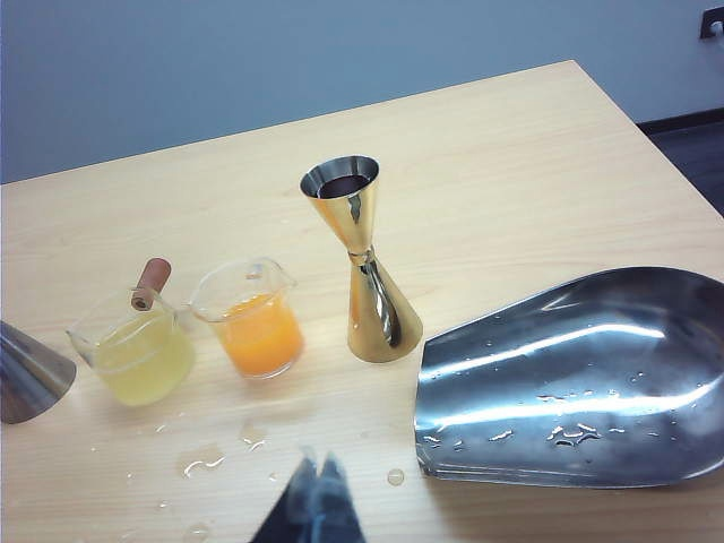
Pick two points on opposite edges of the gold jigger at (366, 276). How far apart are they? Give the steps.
Actual span: about 13.2 cm
Endpoints: (334, 159), (389, 359)
Span in pixels = sqrt((389 - 334)^2 + (359 - 159)^2) = 207 px
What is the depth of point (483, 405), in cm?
28.8
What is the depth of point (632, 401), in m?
0.264
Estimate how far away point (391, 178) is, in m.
0.515
